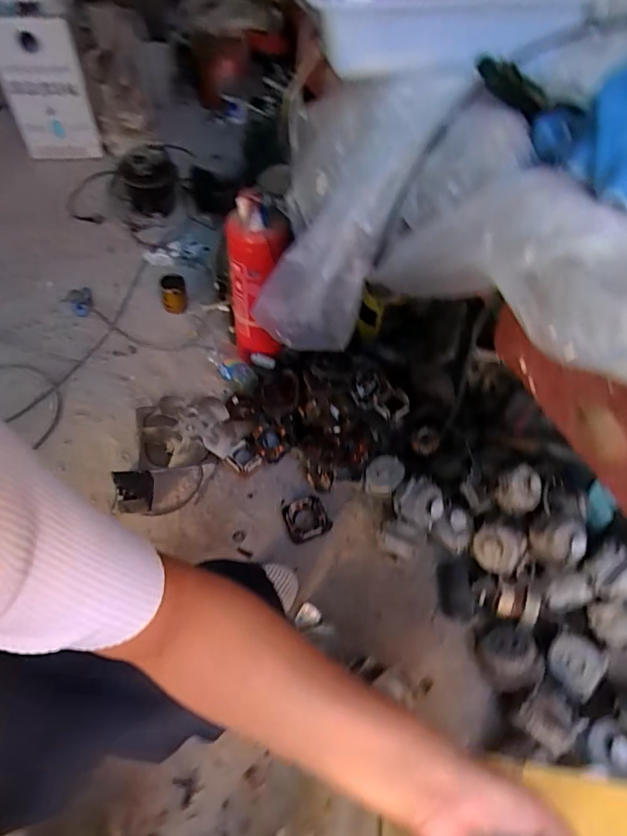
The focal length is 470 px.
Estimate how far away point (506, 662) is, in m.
0.77
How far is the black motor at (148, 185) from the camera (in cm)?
149.4
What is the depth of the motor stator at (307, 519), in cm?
95.7
